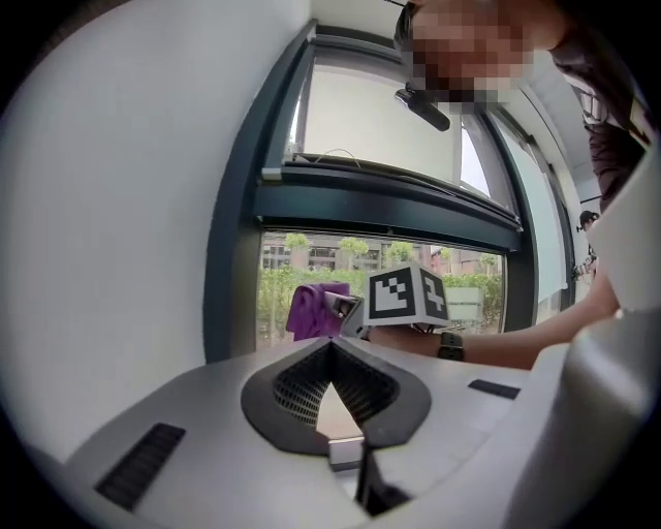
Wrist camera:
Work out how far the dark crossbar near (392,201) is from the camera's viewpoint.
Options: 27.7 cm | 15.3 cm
27.7 cm

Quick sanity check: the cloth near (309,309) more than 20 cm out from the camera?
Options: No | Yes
Yes

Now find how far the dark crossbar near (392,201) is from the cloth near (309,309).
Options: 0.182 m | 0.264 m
0.264 m

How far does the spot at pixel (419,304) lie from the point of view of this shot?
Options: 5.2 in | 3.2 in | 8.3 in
5.2 in

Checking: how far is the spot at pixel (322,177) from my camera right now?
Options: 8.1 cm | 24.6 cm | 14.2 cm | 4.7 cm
24.6 cm

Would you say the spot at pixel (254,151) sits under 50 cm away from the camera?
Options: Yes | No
Yes

